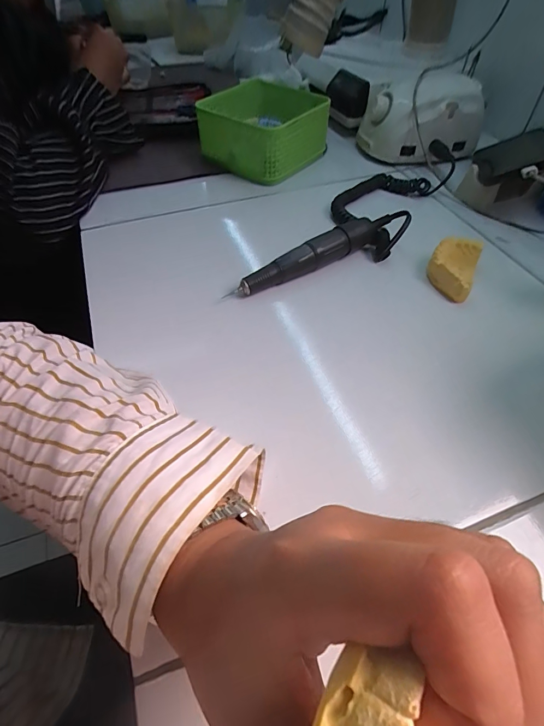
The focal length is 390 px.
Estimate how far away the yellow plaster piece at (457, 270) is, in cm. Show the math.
Opposite edges: (468, 238), (450, 301)
Actual span ≈ 6.0 cm
Apparent span = √((468 - 450)² + (301 - 238)²) = 66 px
Depth = focal length · actual span / apparent span = 390 · 6.0 / 66 = 35.5 cm
